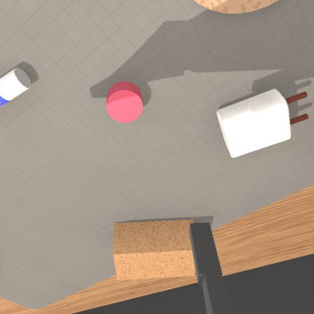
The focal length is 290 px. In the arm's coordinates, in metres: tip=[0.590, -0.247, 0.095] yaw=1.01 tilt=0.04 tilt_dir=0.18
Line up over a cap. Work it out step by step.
Cap: at (124, 101)
Spot straight below the gripper: (103, 117)
Gap right in the picture ≈ 0.017 m
Gap up in the picture ≈ 0.020 m
Picture right, in the arm's axes = (cos(yaw), sin(yaw)) = (cos(1.01), sin(1.01)) = (0.532, 0.847)
Picture up, in the arm's axes = (-sin(yaw), cos(yaw)) = (-0.847, 0.532)
Move = gap right × picture right + gap up × picture up = 0.017 × (0.532, 0.847) + 0.020 × (-0.847, 0.532) = (-0.008, 0.025) m
Target = tip + move = (0.590, -0.247) + (-0.008, 0.025) = (0.582, -0.222) m
Length of the move = √((-0.008)² + 0.025²) = 0.026 m
Lined up before the move (within 0.02 m)? 0.026 ≥ 0.02, so no
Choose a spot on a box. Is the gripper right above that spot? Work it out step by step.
Box: at (153, 250)
Spot straight below the gripper: (103, 117)
Gap right in the picture ≈ 0.037 m
Gap up in the picture ≈ -0.124 m
Picture right, in the arm's axes = (cos(yaw), sin(yaw)) = (cos(1.01), sin(1.01)) = (0.532, 0.847)
Picture up, in the arm's axes = (-sin(yaw), cos(yaw)) = (-0.847, 0.532)
Move = gap right × picture right + gap up × picture up = 0.037 × (0.532, 0.847) + (-0.124) × (-0.847, 0.532) = (0.125, -0.035) m
Target = tip + move = (0.590, -0.247) + (0.125, -0.035) = (0.715, -0.282) m
Length of the move = √(0.125² + (-0.035)²) = 0.130 m
Lined up (within 0.02 m)? 0.130 ≥ 0.02, so no
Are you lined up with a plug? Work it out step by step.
Plug: at (258, 121)
Spot straight below the gripper: (103, 117)
Gap right in the picture ≈ 0.107 m
Gap up in the picture ≈ 0.008 m
Picture right, in the arm's axes = (cos(yaw), sin(yaw)) = (cos(1.01), sin(1.01)) = (0.532, 0.847)
Picture up, in the arm's axes = (-sin(yaw), cos(yaw)) = (-0.847, 0.532)
Move = gap right × picture right + gap up × picture up = 0.107 × (0.532, 0.847) + 0.008 × (-0.847, 0.532) = (0.050, 0.095) m
Target = tip + move = (0.590, -0.247) + (0.050, 0.095) = (0.640, -0.152) m
Length of the move = √(0.050² + 0.095²) = 0.107 m
Lined up (within 0.02 m)? 0.107 ≥ 0.02, so no
